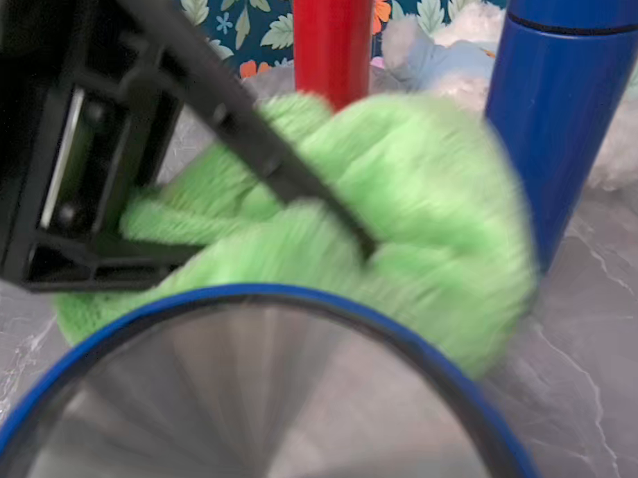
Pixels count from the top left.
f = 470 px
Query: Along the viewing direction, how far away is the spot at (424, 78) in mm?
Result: Close to 486 millimetres.
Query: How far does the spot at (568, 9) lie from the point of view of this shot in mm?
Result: Close to 232 millimetres.
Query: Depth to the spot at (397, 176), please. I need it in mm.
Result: Looks like 128 millimetres.
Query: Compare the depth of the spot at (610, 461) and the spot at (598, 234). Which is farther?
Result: The spot at (598, 234) sits farther back.
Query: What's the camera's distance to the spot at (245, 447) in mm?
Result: 65 millimetres from the camera.
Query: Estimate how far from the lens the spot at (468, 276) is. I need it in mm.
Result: About 124 millimetres from the camera.
